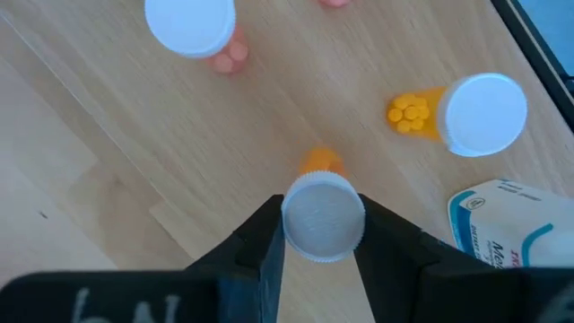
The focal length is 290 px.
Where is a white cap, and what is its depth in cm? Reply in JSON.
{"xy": [192, 23], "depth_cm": 8.0}
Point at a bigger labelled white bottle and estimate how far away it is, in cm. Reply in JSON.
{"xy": [511, 218], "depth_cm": 12.1}
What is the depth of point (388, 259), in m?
0.072
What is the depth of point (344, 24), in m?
0.138
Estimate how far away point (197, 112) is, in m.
0.144
